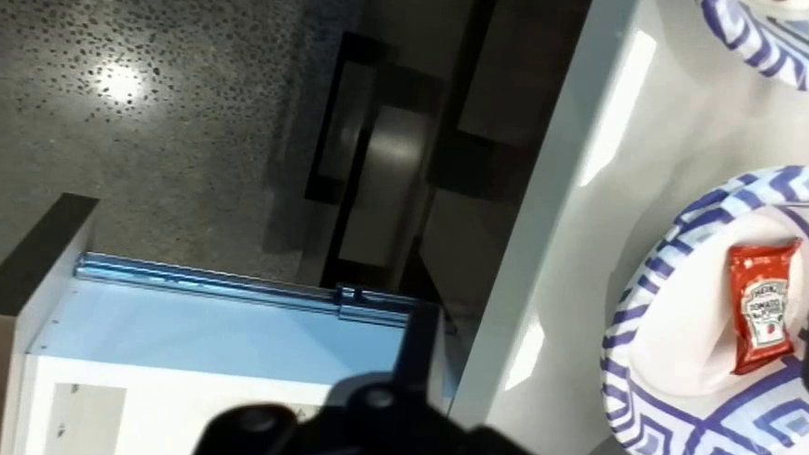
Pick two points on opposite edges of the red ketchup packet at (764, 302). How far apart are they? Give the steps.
Physical size ≈ 5.9 cm
Edges: (764, 246), (764, 365)
Size in the image = 365 − 246 = 119 px
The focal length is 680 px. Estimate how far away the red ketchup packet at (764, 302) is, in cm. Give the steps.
Distance from the camera = focal length × physical size ÷ size in the image = 680 × 5.9 ÷ 119 = 33.7 cm
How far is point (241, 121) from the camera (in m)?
1.03
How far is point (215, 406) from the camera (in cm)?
42.3
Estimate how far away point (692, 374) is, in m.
0.33
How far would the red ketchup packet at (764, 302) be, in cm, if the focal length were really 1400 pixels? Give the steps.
Distance from the camera = focal length × physical size ÷ size in the image = 1400 × 5.9 ÷ 119 = 69.4 cm
